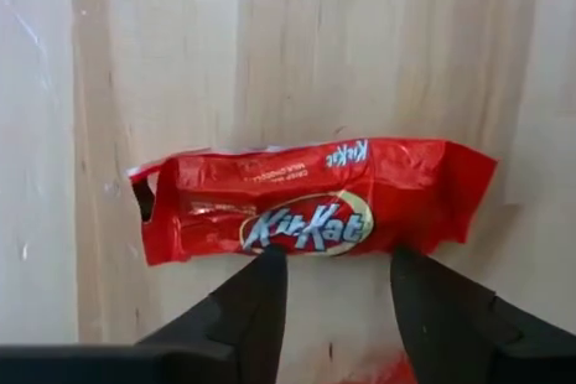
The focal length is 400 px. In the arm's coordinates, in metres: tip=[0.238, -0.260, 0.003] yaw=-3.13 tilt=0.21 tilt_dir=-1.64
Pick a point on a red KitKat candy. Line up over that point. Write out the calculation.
Red KitKat candy: at (312, 201)
Where the gripper would land: (338, 254)
Gap right in the image ≈ -0.008 m
Gap up in the image ≈ 0.018 m
Image right, in the arm's axes = (cos(yaw), sin(yaw)) = (cos(-3.13), sin(-3.13)) = (-1.000, -0.012)
Image up, in the arm's axes = (-sin(yaw), cos(yaw)) = (0.012, -1.000)
Move = gap right * image right + gap up * image up = -0.008 * (-1.000, -0.012) + 0.018 * (0.012, -1.000) = (0.008, -0.018) m
Goal = tip + move = (0.238, -0.260) + (0.008, -0.018) = (0.246, -0.278) m
Length of the move = sqrt(0.008^2 + (-0.018)^2) = 0.01970 m
Lined up before the move (within 0.02 m)? 0.01970 < 0.02, so yes
